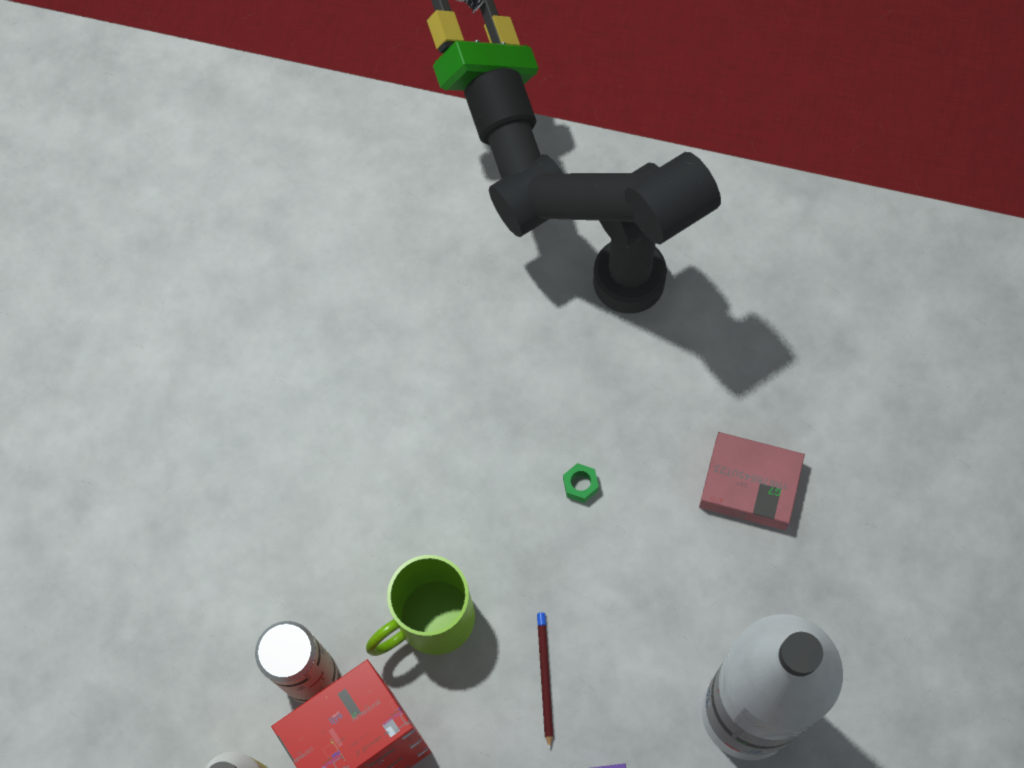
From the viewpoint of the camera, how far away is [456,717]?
4.280ft

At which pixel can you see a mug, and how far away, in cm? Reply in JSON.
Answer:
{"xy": [426, 608], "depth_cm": 133.9}

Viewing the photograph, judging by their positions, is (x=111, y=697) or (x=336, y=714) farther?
(x=111, y=697)

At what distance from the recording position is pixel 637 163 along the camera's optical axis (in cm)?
151.2

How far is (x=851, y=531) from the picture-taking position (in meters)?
1.356

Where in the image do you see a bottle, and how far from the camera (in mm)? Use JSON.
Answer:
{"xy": [771, 687], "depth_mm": 1042}

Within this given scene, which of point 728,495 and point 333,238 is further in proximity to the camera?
point 333,238

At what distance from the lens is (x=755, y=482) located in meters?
1.349

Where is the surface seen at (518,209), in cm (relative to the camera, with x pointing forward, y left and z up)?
(132.2, -0.6, 16.6)

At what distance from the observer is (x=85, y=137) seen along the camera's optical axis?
5.075ft

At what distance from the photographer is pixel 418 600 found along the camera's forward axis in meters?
1.342

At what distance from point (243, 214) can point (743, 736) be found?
2.503ft

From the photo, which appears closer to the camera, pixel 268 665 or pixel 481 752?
pixel 268 665

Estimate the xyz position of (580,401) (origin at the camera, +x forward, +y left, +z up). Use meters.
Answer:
(1.414, -0.070, -0.018)

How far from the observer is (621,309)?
4.713ft

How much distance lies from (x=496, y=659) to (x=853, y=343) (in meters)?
0.488

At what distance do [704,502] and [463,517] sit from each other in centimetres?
23.7

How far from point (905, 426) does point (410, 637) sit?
538 mm

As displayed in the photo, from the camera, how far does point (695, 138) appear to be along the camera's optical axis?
2.558m
